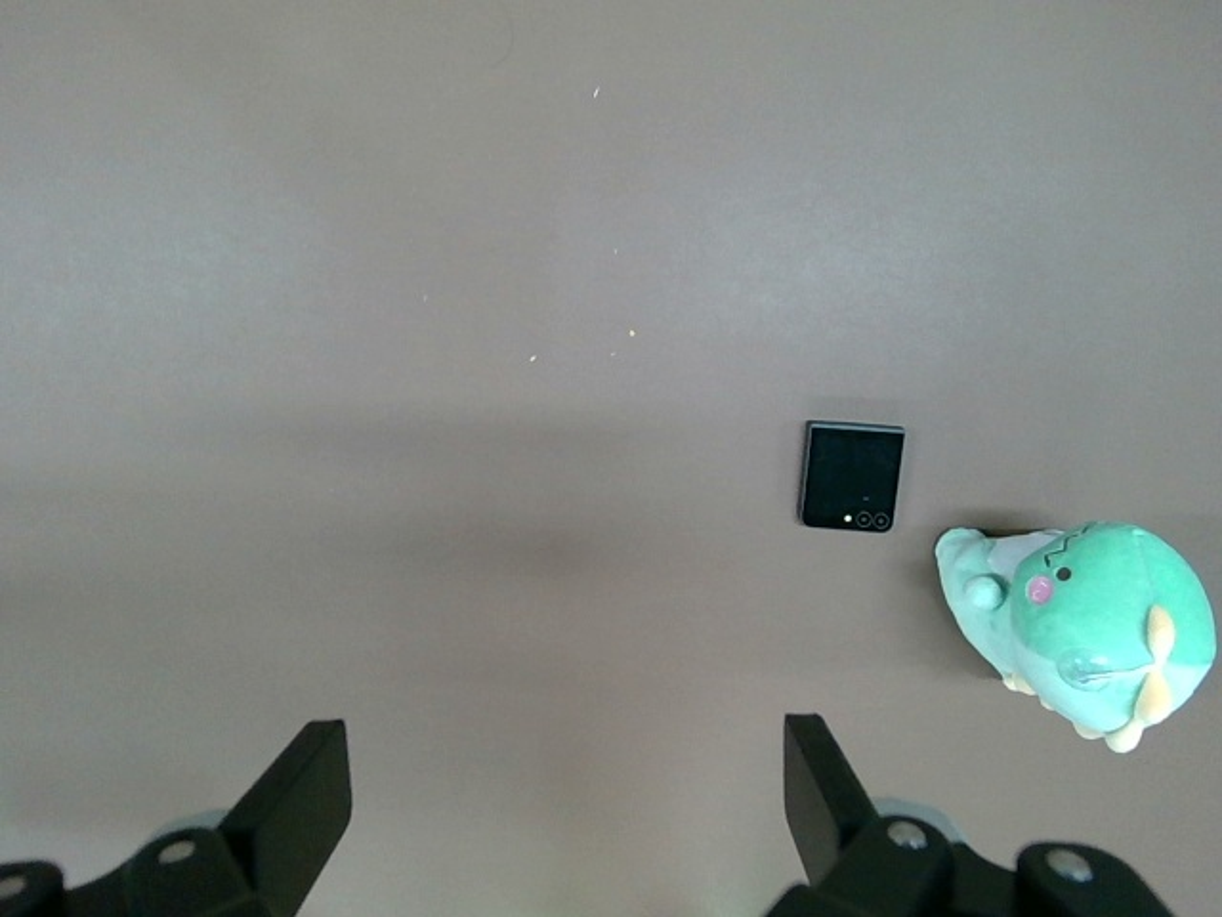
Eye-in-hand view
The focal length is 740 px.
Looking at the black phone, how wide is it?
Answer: 2.8 inches
